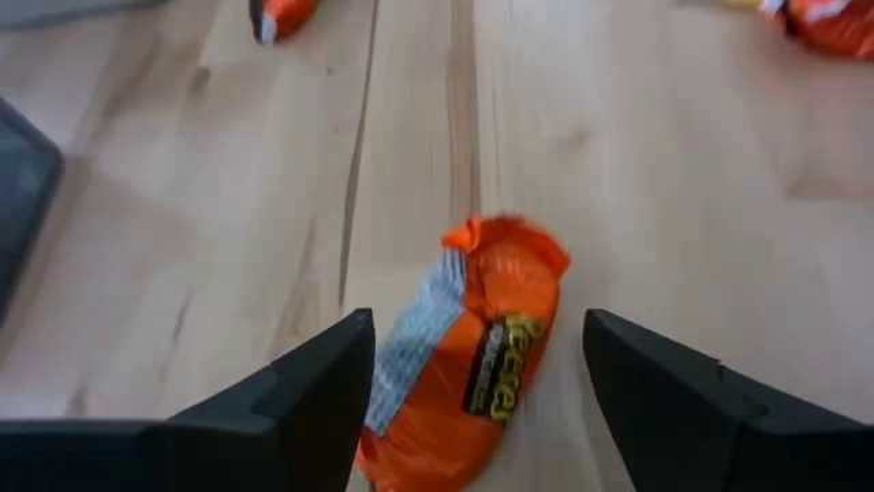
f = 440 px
Operator: How far are the pincers' tips from the orange candy packet at (459, 354) in centimeters? Leave out the unit.
Robot: 0.9
